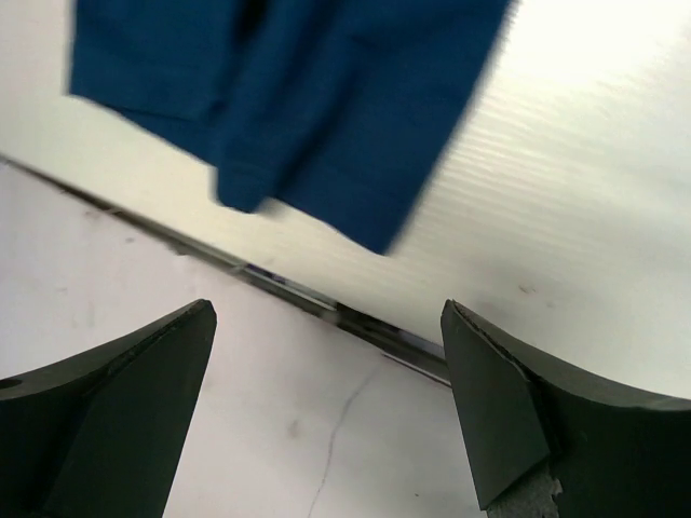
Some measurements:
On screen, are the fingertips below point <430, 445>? no
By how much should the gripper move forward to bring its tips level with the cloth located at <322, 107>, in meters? 0.083
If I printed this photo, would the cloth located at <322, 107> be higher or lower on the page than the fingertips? higher
